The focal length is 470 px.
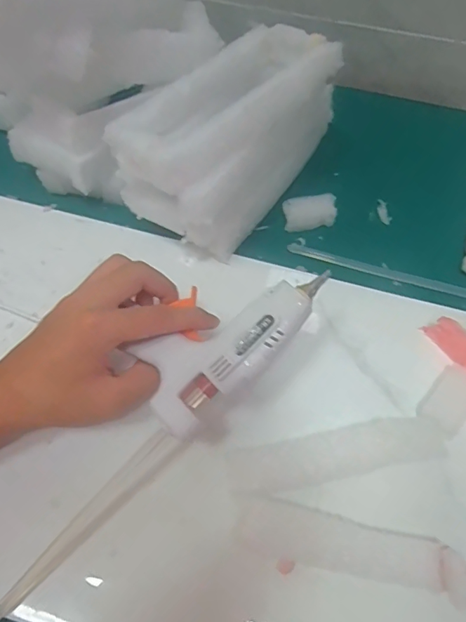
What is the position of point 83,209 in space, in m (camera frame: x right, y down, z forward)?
(-0.147, -0.099, 0.464)

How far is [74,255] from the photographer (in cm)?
41.7

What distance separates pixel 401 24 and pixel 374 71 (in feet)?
0.20

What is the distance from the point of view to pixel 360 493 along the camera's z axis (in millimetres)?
326

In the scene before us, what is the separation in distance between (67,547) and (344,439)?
0.654 ft

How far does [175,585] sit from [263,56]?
0.41 meters

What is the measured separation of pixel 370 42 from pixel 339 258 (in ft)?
0.97

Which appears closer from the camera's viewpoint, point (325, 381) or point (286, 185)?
point (325, 381)

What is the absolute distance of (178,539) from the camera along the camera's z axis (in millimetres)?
314

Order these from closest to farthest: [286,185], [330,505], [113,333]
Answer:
[113,333] → [330,505] → [286,185]

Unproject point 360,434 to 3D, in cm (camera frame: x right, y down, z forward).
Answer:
(9.2, 9.0, 34.2)

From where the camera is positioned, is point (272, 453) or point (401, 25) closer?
point (272, 453)

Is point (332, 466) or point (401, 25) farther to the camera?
point (401, 25)

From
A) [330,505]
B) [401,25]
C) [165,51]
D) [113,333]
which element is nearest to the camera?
[113,333]

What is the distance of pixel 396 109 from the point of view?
1.825 feet

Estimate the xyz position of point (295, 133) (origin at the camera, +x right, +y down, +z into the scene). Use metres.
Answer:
(0.054, -0.153, 0.410)

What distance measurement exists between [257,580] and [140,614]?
77mm

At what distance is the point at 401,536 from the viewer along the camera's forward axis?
314mm

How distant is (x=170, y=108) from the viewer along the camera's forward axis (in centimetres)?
37.4

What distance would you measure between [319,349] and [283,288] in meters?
0.10

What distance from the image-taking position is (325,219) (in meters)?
0.45

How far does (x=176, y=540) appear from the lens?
0.31 metres

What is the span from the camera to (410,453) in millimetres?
338
